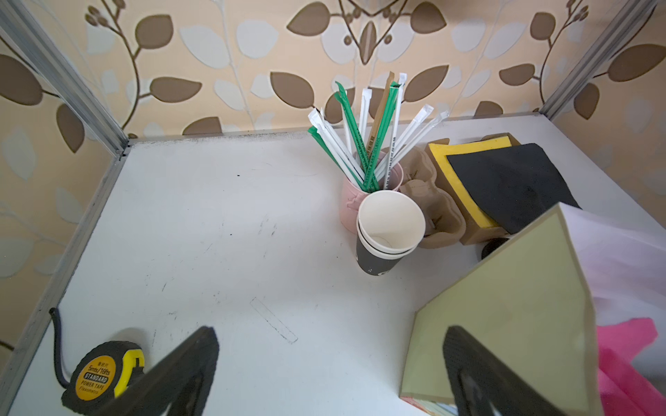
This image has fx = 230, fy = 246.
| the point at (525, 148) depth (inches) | 20 |
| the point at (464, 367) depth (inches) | 3 |
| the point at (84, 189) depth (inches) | 19 |
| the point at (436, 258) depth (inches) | 16 |
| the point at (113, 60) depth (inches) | 18 |
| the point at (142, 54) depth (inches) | 18 |
